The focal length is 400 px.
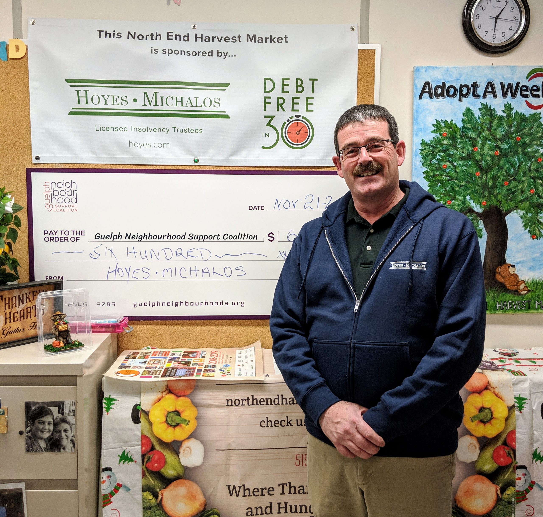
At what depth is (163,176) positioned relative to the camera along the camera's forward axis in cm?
174

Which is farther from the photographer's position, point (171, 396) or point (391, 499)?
point (171, 396)

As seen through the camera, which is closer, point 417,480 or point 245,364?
point 417,480

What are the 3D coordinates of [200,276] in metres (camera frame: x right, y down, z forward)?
(-0.31, 0.08, 1.77)

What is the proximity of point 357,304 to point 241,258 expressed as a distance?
0.77 meters

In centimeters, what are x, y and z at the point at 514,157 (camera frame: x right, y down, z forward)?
(107, -44, 177)

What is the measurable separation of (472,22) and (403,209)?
1.16 meters

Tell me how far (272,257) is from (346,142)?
70 cm

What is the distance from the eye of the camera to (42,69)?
167 cm

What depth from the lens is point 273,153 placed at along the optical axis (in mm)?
1755

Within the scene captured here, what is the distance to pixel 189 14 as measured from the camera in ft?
5.60

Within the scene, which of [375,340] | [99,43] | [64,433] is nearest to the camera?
[375,340]

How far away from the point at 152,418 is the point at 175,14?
5.36 ft

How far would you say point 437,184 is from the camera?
178 centimetres

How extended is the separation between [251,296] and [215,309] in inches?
6.7

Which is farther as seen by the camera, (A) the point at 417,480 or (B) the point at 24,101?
(B) the point at 24,101

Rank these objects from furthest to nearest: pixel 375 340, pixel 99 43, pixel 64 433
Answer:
1. pixel 99 43
2. pixel 64 433
3. pixel 375 340

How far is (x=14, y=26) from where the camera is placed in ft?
5.54

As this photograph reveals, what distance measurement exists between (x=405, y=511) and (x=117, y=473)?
1024 millimetres

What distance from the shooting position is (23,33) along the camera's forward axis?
1.69 m

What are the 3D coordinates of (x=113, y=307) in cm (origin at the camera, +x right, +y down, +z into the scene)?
(-69, 21, 175)

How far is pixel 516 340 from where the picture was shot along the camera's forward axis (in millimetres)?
1848

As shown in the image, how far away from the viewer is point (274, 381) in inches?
59.9
